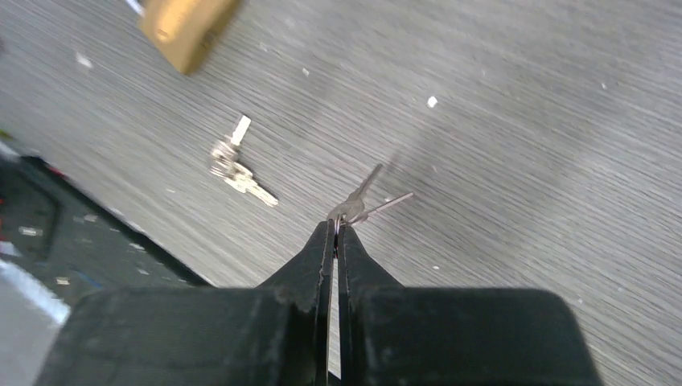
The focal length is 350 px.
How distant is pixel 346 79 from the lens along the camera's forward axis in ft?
0.693

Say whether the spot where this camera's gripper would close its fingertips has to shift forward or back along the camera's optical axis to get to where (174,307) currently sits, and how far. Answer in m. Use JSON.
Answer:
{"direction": "back", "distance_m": 0.116}

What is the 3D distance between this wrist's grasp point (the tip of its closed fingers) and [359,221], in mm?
70

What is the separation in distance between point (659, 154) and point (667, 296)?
71 millimetres

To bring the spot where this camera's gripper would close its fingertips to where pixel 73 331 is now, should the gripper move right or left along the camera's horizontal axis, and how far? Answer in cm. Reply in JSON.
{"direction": "left", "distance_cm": 2.2}

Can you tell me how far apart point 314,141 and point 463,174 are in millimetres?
93

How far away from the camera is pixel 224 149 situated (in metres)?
0.243

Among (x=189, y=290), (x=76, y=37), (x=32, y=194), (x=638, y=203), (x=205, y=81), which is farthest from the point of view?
(x=32, y=194)

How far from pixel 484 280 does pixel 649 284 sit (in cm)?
7.8

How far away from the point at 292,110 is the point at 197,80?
3.08 inches

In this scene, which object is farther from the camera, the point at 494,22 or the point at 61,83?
the point at 61,83

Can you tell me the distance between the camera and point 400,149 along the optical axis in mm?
206

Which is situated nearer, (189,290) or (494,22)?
(189,290)

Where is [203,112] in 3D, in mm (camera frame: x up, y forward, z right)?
(59, 248, -100)

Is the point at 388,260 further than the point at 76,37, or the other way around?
the point at 76,37

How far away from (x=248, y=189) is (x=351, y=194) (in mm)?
76

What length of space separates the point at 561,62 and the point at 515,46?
2.4cm

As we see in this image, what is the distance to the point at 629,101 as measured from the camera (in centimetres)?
16.7

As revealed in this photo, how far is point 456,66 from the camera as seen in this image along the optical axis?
0.190 m

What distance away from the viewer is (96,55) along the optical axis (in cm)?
27.4

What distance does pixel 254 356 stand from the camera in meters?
0.032

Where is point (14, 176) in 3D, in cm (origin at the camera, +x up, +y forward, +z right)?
(1.6, 31.5, -30.1)

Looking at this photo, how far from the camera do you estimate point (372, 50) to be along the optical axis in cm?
20.4

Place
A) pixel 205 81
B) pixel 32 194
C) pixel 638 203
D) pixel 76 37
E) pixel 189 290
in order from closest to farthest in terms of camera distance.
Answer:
pixel 189 290
pixel 638 203
pixel 205 81
pixel 76 37
pixel 32 194

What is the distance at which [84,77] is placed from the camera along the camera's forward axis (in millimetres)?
282

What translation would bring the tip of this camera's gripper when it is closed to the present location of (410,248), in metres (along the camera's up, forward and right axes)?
(-0.017, 0.063, 0.044)

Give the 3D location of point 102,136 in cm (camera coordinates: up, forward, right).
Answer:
(4.8, 28.4, -19.8)
